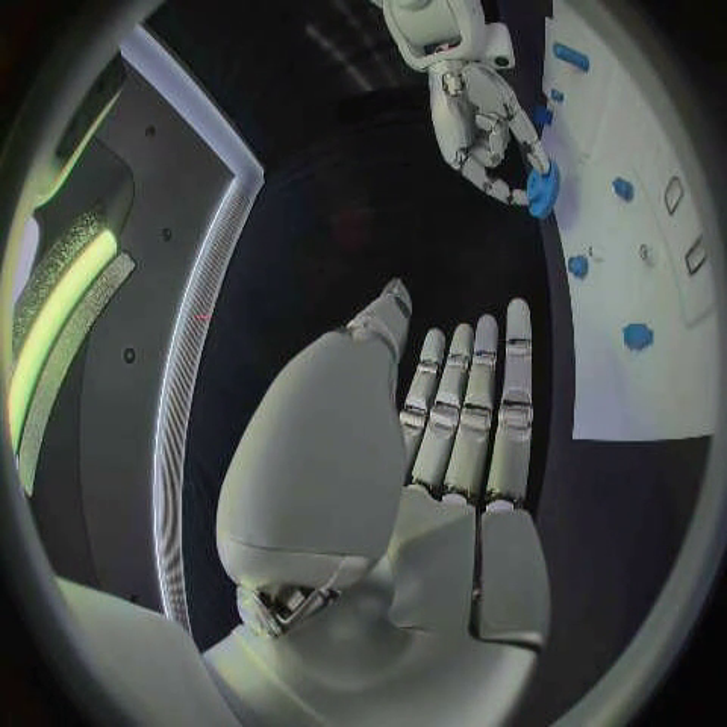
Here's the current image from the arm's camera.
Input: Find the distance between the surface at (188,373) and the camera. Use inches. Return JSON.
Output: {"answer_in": 38}
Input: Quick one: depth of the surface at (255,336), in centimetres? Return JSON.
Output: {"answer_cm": 84}
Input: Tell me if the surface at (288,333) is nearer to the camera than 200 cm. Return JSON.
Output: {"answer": true}
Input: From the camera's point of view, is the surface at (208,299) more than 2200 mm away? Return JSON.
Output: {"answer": false}
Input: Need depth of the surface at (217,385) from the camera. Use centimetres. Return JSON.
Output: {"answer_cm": 89}
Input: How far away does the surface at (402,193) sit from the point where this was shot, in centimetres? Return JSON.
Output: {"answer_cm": 72}
